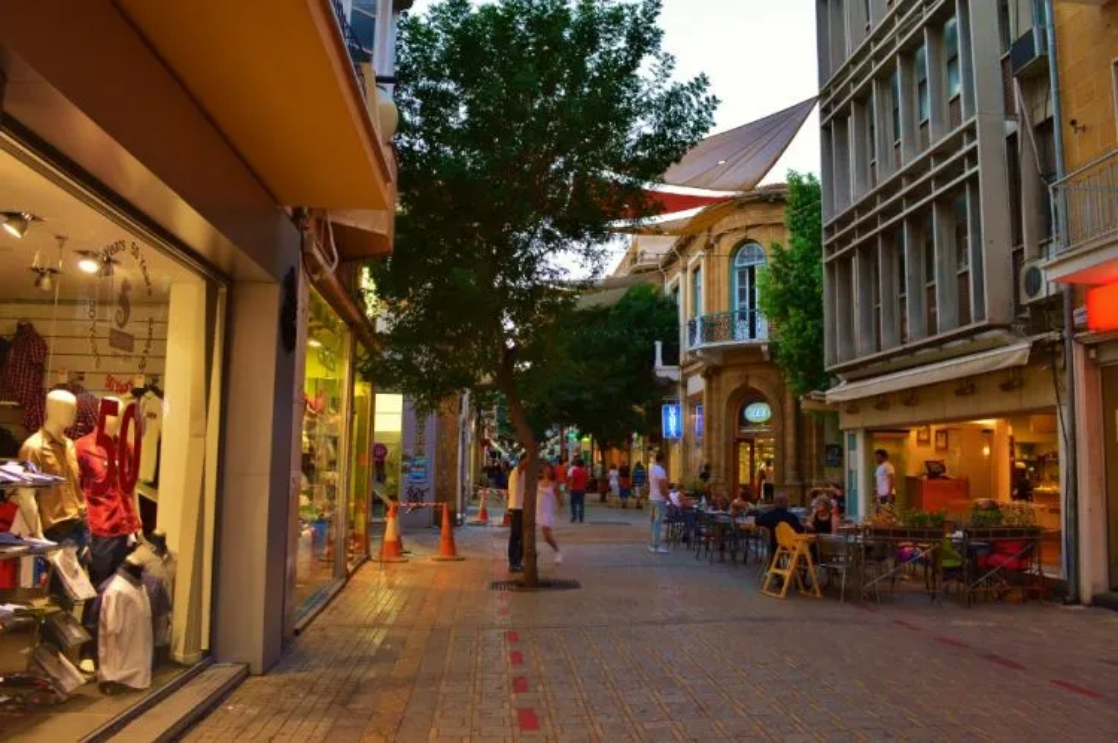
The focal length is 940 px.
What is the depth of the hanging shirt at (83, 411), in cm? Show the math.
Edge pixels: (74, 383), (76, 439)
True size ≈ 32.3 cm
Apparent size = √((76 - 74)² + (439 - 383)²) = 56 px
Depth = focal length × true size / apparent size = 940 × 32.3 / 56 = 542.2 cm
